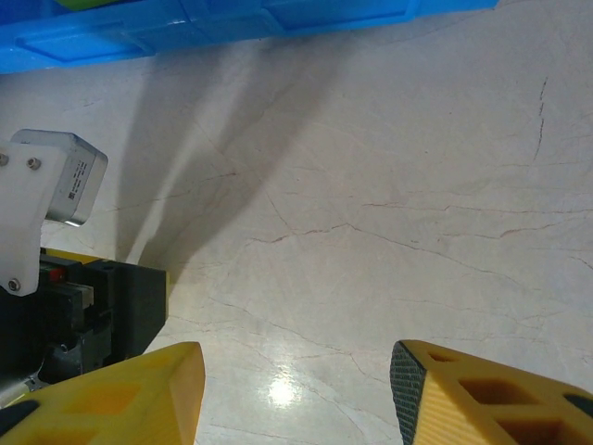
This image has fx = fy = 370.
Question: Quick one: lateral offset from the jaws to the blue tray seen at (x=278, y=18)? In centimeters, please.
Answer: Left 0.9 cm

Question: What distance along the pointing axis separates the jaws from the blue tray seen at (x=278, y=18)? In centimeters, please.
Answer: 15.0 cm

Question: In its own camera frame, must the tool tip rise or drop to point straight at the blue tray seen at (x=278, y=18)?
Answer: Up

